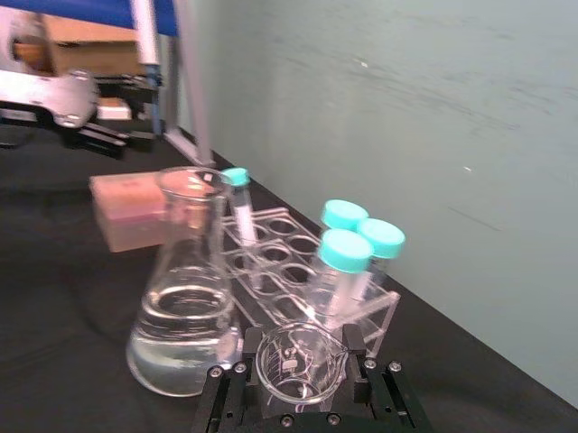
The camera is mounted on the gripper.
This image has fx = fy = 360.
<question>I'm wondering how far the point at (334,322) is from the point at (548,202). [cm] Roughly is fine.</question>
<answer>The distance from the point at (548,202) to the point at (334,322) is 55 cm.</answer>
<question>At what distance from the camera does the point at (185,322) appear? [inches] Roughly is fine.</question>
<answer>The point at (185,322) appears at a camera distance of 9 in.</answer>
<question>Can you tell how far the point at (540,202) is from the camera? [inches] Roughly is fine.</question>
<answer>The point at (540,202) sits 24 in from the camera.</answer>
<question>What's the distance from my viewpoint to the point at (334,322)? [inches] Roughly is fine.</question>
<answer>The point at (334,322) is at a depth of 10 in.</answer>
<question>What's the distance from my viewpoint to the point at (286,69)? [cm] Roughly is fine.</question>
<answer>The point at (286,69) has a depth from the camera of 104 cm.</answer>
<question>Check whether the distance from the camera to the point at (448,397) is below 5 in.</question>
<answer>No</answer>
